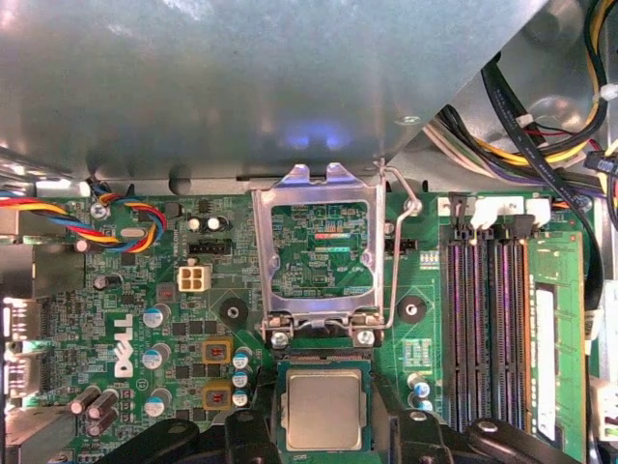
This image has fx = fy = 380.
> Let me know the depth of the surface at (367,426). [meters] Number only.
0.152
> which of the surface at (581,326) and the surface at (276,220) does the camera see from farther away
surface at (276,220)
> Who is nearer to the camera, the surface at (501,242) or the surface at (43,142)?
surface at (43,142)
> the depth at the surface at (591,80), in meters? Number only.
0.160
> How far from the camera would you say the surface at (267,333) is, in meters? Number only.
0.159
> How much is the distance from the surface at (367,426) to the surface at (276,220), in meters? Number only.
0.092
